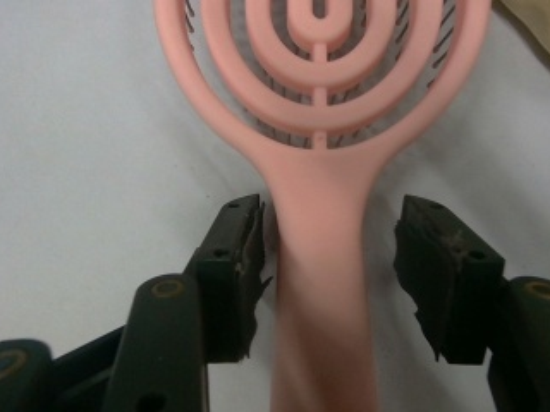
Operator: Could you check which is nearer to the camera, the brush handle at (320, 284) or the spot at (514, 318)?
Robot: spot at (514, 318)
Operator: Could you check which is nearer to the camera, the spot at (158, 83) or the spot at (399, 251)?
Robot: spot at (399, 251)
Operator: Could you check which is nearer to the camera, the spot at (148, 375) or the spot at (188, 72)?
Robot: spot at (148, 375)
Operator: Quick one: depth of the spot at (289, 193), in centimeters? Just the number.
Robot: 8.7
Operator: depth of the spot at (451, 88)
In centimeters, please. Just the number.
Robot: 8.1
